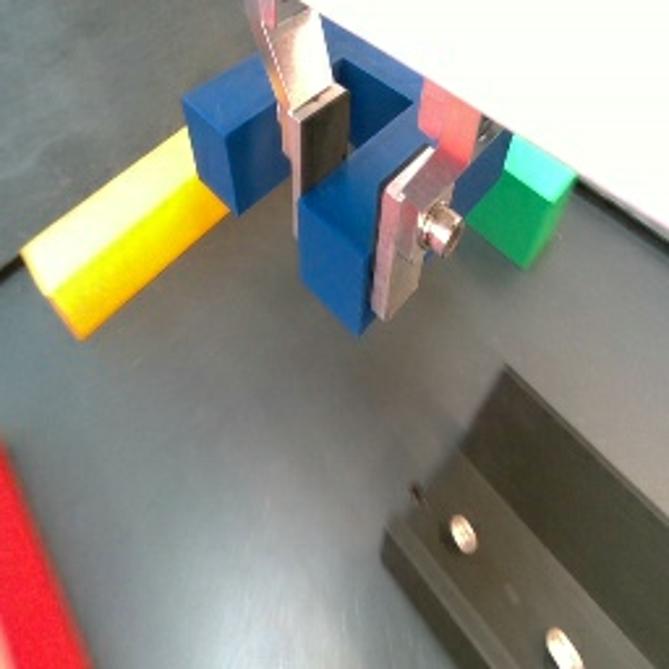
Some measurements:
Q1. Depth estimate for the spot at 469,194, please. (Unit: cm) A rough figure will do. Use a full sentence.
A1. The camera sees the spot at 469,194 at a depth of 18 cm.

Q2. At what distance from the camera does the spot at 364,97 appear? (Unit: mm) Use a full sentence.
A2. The spot at 364,97 lies at roughly 199 mm from the camera.

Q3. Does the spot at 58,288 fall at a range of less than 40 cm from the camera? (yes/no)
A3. yes

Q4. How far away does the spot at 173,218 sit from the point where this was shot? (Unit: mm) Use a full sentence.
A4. The z-distance from the camera to the spot at 173,218 is 264 mm.

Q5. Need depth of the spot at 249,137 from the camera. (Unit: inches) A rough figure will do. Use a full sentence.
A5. The spot at 249,137 sits 7 in from the camera.

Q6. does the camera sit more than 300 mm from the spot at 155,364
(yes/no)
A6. no

